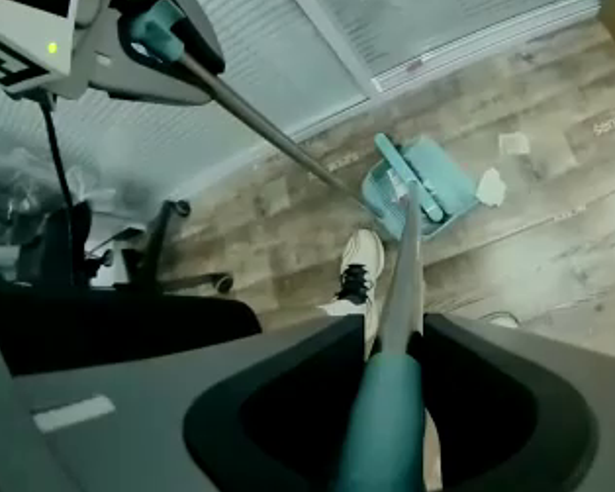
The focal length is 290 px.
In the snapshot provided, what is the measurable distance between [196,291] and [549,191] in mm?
1153

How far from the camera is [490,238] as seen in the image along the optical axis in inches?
24.35

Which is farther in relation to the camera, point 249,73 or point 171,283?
point 171,283

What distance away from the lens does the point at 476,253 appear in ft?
2.09

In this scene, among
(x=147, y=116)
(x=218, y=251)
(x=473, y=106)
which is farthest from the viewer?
(x=218, y=251)

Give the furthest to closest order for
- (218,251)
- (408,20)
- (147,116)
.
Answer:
(218,251) → (147,116) → (408,20)

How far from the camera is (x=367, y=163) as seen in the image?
802 millimetres

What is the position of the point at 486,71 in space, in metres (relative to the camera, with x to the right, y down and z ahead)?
(0.476, -0.468, 0.609)

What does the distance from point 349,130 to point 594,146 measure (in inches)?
27.08

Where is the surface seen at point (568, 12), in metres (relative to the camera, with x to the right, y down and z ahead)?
(0.698, -0.625, 0.435)

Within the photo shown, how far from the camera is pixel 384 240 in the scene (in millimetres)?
763

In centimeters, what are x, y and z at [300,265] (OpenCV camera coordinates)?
(-2.1, 5.8, 90.7)

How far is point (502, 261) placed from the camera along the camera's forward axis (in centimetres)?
60.4

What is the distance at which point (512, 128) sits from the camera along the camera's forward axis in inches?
22.85

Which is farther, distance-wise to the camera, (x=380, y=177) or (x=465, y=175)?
(x=380, y=177)

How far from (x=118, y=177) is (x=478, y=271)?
3.819 ft

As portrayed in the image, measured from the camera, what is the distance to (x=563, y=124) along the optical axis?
0.51 m

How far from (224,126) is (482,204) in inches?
29.53

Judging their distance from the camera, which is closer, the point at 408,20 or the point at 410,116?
the point at 408,20

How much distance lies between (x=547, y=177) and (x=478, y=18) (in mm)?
456

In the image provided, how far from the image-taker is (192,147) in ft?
3.01

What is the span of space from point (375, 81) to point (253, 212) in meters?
0.58

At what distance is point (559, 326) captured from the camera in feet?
1.74
